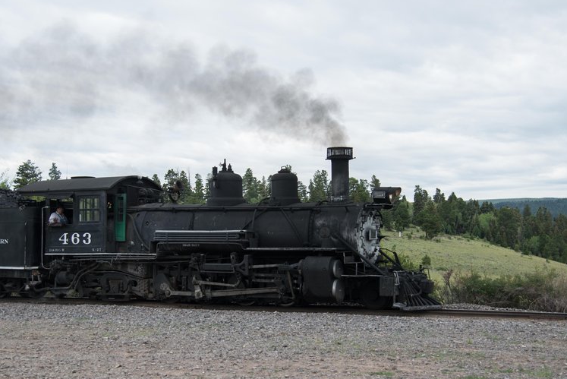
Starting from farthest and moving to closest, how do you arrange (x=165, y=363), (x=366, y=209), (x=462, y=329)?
(x=366, y=209)
(x=462, y=329)
(x=165, y=363)

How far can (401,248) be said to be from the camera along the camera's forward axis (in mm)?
59509

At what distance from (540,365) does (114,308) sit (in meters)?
9.46

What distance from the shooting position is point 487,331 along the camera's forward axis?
11.2m

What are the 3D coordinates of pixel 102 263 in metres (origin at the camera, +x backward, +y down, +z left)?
(-17.15, 1.91, 4.67)

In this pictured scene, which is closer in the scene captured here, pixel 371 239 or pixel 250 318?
pixel 250 318

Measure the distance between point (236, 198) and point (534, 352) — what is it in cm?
899

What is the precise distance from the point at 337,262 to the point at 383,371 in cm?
655

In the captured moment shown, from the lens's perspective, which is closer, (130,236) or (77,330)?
(77,330)

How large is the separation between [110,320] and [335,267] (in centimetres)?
490

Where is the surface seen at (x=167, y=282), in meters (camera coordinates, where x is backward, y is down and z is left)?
(-16.54, 2.30, 2.89)

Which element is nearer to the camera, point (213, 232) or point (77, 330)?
point (77, 330)

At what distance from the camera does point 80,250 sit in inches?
677

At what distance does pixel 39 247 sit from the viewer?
18.1 meters

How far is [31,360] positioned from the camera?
8952 millimetres

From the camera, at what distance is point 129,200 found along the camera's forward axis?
17488mm

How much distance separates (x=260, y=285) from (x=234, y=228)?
150cm

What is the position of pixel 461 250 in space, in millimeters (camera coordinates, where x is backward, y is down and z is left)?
(-70359, 6309, -18516)

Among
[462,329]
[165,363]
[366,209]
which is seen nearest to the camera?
[165,363]

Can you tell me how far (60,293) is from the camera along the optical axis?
17558mm

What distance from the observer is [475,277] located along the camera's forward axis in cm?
1822

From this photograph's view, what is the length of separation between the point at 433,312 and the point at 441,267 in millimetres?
33501

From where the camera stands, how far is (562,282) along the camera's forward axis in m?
17.2
